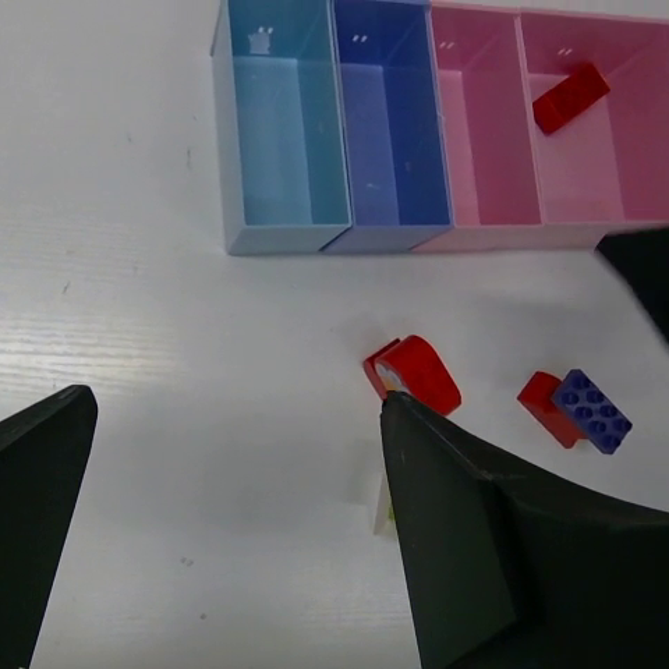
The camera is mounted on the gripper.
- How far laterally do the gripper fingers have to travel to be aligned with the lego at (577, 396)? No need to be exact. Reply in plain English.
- 249 mm to the right, more or less.
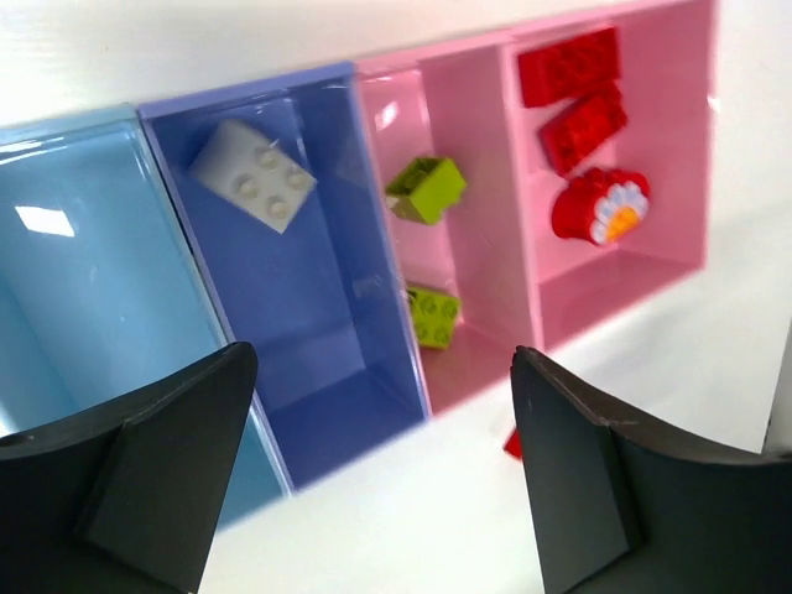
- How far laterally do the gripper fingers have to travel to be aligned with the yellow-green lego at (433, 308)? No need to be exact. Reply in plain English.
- 27 mm to the right, more or less.
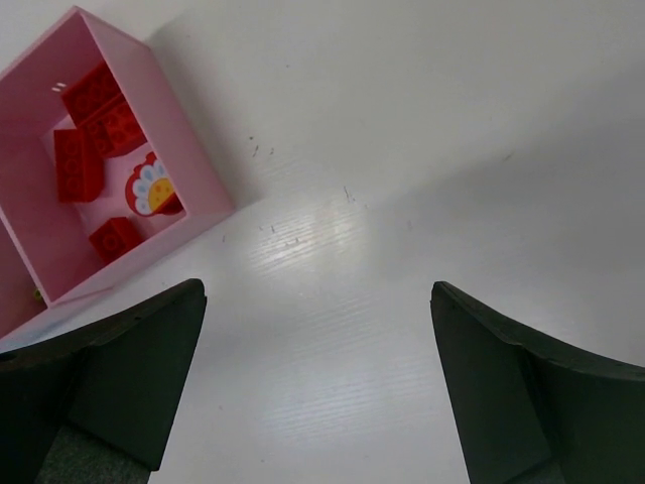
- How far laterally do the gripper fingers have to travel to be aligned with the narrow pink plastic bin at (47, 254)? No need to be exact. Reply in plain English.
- 230 mm to the left, more or less.
